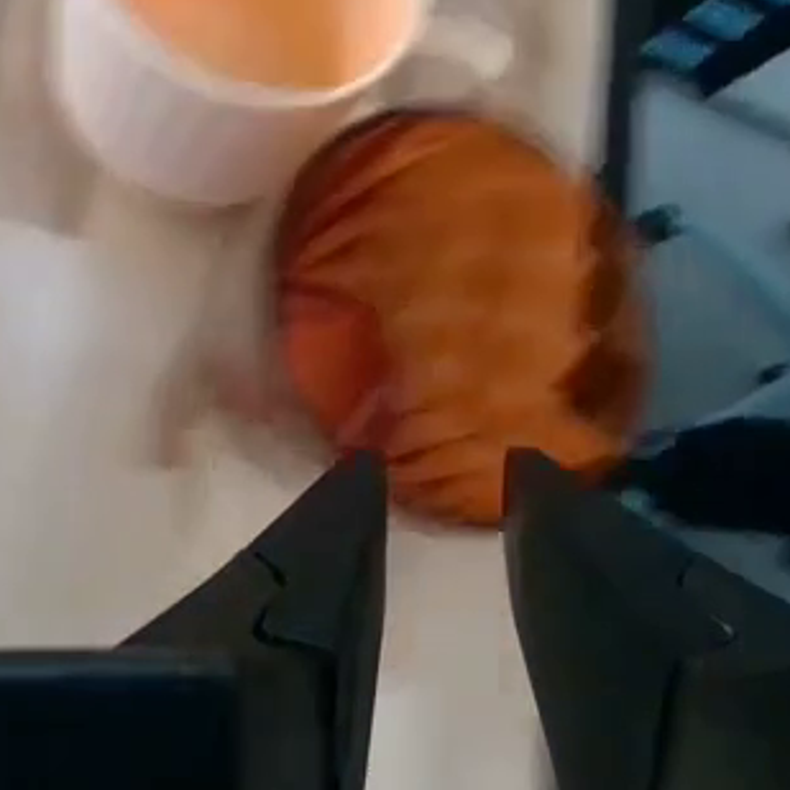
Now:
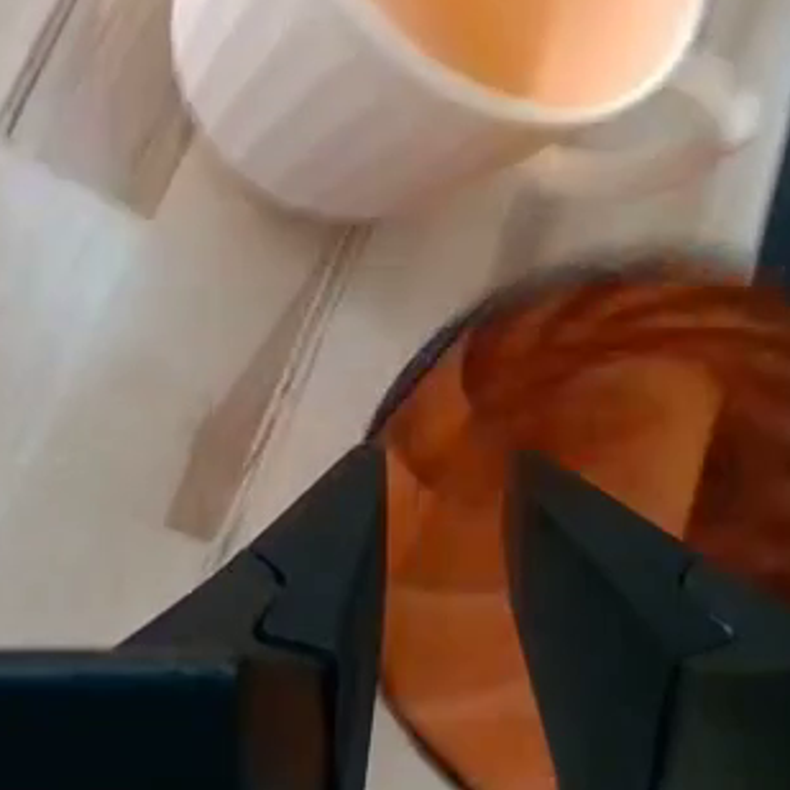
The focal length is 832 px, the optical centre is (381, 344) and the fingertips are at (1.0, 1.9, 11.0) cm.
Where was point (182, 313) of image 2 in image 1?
[119, 304]
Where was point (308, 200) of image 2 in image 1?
[194, 193]
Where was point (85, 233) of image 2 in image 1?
[33, 262]
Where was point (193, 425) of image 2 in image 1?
[146, 390]
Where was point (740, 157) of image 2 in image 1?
[562, 76]
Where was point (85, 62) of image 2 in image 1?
[9, 127]
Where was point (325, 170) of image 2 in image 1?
[190, 174]
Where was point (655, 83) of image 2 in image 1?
[402, 49]
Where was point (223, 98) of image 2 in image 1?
[106, 139]
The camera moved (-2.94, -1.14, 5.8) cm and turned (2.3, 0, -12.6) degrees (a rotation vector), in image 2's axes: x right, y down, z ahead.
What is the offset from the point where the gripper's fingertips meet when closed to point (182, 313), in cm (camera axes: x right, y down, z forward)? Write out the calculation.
Match in image 1: (119, 304)
Lens distortion: small
Corrected for the turn = (119, 304) rotated by (-2.3, 0, 12.6) degrees = (131, 281)
Disparity in x = 131 − 182 = -51 px
Pixels from centre = 131 − 381 = -250 px
Depth = (focal length × move right − pixels from centre × move ahead) / disparity = (832 × (-2.94) − (-250) × 5.8) / (-51) = (-2446.08 − (-1450)) / (-51) = -996.08 / (-51) = 19.5 cm
Right of the camera = (x − centre x) × depth / focal length = (182 − 381) × 19.5 / 832 = -4.7 cm
Down from the camera = (y − centre y) × depth / focal length = (313 − 344) × 19.5 / 832 = -0.7 cm
From the fingertips = (right, down, depth) − fingertips = (-4.7, -0.7, 19.5) − (1.0, 1.9, 11.0) = (-5.7, -2.6, 8.5) cm
Would the fingertips close on that exact spot? no
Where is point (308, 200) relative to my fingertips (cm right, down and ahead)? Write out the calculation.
Match in image 1: (194, 193)
Lens distortion: small
Corrected for the turn = (194, 193) rotated by (-2.3, 0, 12.6) degrees = (229, 190)
Disparity in x = 229 − 308 = -79 px
Pixels from centre = 229 − 381 = -152 px
Depth = (focal length × move right − pixels from centre × move ahead) / disparity = (832 × (-2.94) − (-152) × 5.8) / (-79) = (-2446.08 − (-881.6)) / (-79) = -1564.48 / (-79) = 19.8 cm
Right of the camera = (x − centre x) × depth / focal length = (308 − 381) × 19.8 / 832 = -1.7 cm
Down from the camera = (y − centre y) × depth / focal length = (200 − 344) × 19.8 / 832 = -3.4 cm
From the fingertips = (right, down, depth) − fingertips = (-1.7, -3.4, 19.8) − (1.0, 1.9, 11.0) = (-2.7, -5.3, 8.8) cm
Would the fingertips close on that exact spot? no
